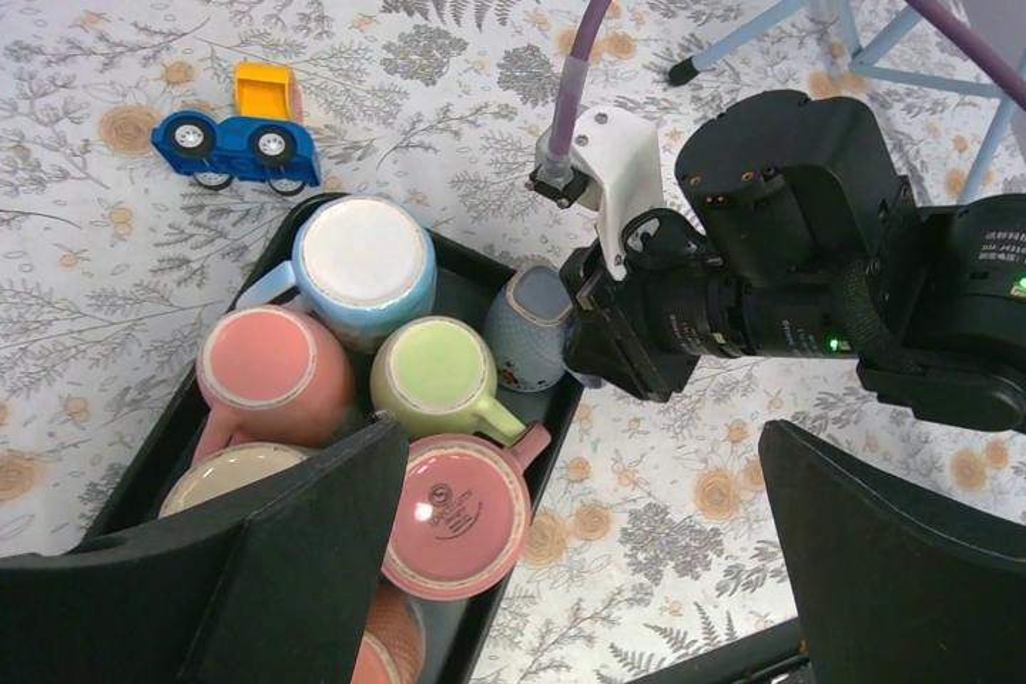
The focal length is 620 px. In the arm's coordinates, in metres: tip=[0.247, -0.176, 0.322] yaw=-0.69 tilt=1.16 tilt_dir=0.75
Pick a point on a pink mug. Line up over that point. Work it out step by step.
Pink mug: pixel (275, 374)
Where the gripper would land: (484, 475)
Gap right in the picture: about -0.112 m
Gap up in the picture: about 0.051 m
Picture right, in the arm's axes = (cos(yaw), sin(yaw)) = (cos(-0.69), sin(-0.69)) = (0.771, -0.637)
Picture up, in the arm's axes = (-sin(yaw), cos(yaw)) = (0.637, 0.771)
Move = gap right * picture right + gap up * picture up = -0.112 * (0.771, -0.637) + 0.051 * (0.637, 0.771) = (-0.054, 0.111) m
Target = tip + move = (0.247, -0.176) + (-0.054, 0.111) = (0.193, -0.065) m
Distance to move = sqrt((-0.054)^2 + 0.111^2) = 0.123 m
Lined up before the move (within 0.02 m)? 0.123 >= 0.02, so no
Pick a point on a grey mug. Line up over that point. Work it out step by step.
Grey mug: pixel (527, 324)
Where the gripper would land: (484, 475)
Gap right in the picture: about 0.026 m
Gap up in the picture: about 0.096 m
Picture right, in the arm's axes = (cos(yaw), sin(yaw)) = (cos(-0.69), sin(-0.69)) = (0.771, -0.637)
Picture up, in the arm's axes = (-sin(yaw), cos(yaw)) = (0.637, 0.771)
Move = gap right * picture right + gap up * picture up = 0.026 * (0.771, -0.637) + 0.096 * (0.637, 0.771) = (0.081, 0.057) m
Target = tip + move = (0.247, -0.176) + (0.081, 0.057) = (0.328, -0.119) m
Distance to move = sqrt(0.081^2 + 0.057^2) = 0.099 m
Lined up before the move (within 0.02 m)? 0.099 >= 0.02, so no
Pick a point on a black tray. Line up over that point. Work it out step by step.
Black tray: pixel (473, 277)
Where the gripper would land: (484, 475)
Gap right in the picture: about -0.003 m
Gap up in the picture: about 0.156 m
Picture right, in the arm's axes = (cos(yaw), sin(yaw)) = (cos(-0.69), sin(-0.69)) = (0.771, -0.637)
Picture up, in the arm's axes = (-sin(yaw), cos(yaw)) = (0.637, 0.771)
Move = gap right * picture right + gap up * picture up = -0.003 * (0.771, -0.637) + 0.156 * (0.637, 0.771) = (0.097, 0.122) m
Target = tip + move = (0.247, -0.176) + (0.097, 0.122) = (0.344, -0.054) m
Distance to move = sqrt(0.097^2 + 0.122^2) = 0.156 m
Lined up before the move (within 0.02 m)? 0.156 >= 0.02, so no
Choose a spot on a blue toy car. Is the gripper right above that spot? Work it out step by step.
Blue toy car: pixel (258, 150)
Where the gripper would land: (484, 475)
Gap right in the picture: about -0.151 m
Gap up in the picture: about 0.208 m
Picture right, in the arm's axes = (cos(yaw), sin(yaw)) = (cos(-0.69), sin(-0.69)) = (0.771, -0.637)
Picture up, in the arm's axes = (-sin(yaw), cos(yaw)) = (0.637, 0.771)
Move = gap right * picture right + gap up * picture up = -0.151 * (0.771, -0.637) + 0.208 * (0.637, 0.771) = (0.016, 0.257) m
Target = tip + move = (0.247, -0.176) + (0.016, 0.257) = (0.263, 0.081) m
Distance to move = sqrt(0.016^2 + 0.257^2) = 0.257 m
Lined up (within 0.02 m)? 0.257 >= 0.02, so no
